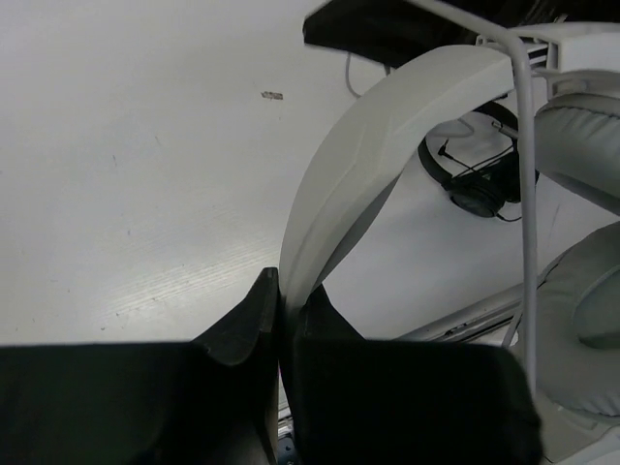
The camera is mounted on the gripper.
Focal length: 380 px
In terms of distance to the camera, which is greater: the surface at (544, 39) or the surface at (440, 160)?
The surface at (440, 160).
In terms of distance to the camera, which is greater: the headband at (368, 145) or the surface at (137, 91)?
The surface at (137, 91).
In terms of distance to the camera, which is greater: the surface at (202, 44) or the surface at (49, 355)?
The surface at (202, 44).
